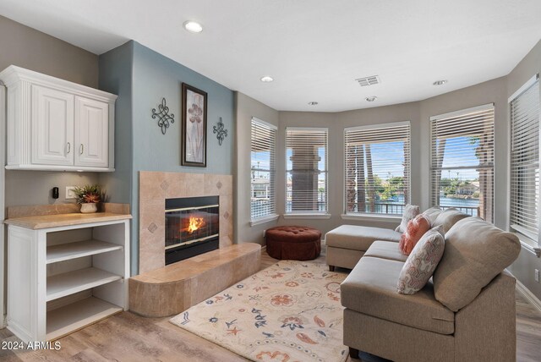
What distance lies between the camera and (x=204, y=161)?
360cm

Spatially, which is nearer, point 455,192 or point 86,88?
point 86,88

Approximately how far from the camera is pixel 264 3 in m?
2.10

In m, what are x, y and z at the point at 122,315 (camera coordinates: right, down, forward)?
(-1.38, 1.26, 2.48)

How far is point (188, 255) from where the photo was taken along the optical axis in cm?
326

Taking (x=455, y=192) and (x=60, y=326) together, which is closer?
(x=60, y=326)

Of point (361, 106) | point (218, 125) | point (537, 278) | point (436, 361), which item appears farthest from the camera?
point (361, 106)

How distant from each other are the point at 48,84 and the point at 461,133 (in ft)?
16.6

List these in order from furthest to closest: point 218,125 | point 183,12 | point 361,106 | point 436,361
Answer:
point 361,106 > point 218,125 > point 183,12 > point 436,361

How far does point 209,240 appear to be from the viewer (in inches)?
143

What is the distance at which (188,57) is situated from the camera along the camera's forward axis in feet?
9.89

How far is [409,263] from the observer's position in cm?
183

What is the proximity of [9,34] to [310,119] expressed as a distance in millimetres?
4284

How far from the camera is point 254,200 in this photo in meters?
4.62

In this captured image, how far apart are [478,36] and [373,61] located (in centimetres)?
96

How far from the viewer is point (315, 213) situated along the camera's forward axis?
527 cm

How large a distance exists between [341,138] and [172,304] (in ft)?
13.4

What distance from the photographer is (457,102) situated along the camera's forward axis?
398cm

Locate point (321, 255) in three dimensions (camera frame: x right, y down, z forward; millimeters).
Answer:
(884, 1278, 4586)

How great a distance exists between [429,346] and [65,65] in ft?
12.9

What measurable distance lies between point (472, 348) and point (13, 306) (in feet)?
11.2

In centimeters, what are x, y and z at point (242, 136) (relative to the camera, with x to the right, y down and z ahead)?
(-46, -72, 428)

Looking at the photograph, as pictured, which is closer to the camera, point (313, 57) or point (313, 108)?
point (313, 57)
